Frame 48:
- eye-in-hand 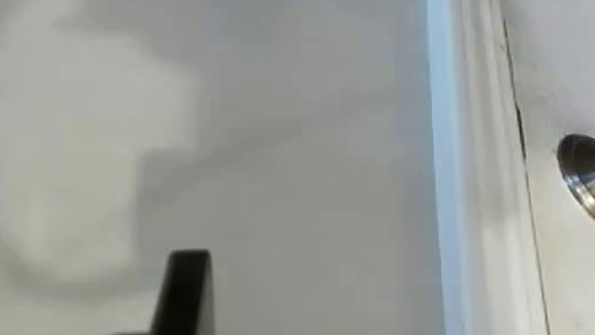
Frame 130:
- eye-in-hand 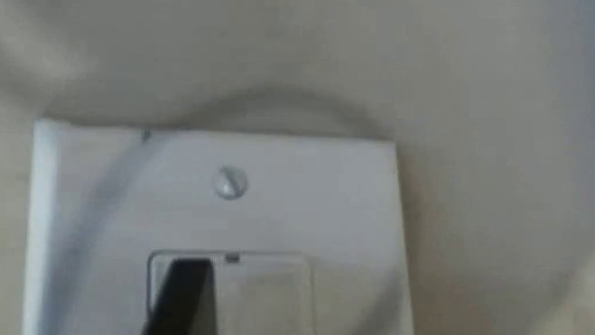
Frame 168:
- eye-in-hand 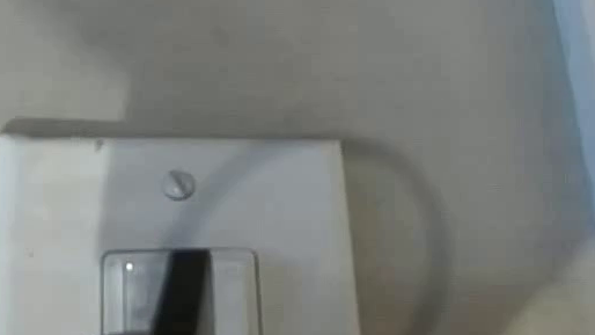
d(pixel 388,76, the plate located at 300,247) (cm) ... 5.4
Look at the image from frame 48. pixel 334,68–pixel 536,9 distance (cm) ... 23.5
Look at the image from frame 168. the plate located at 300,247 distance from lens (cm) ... 19.0
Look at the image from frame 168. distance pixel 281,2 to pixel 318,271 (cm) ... 7.2
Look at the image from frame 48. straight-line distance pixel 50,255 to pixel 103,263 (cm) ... 1.8
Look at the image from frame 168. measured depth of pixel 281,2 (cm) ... 21.7
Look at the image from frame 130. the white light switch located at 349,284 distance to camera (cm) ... 17.6
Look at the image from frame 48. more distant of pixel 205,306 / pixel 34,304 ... pixel 34,304
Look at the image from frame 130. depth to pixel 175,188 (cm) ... 17.3
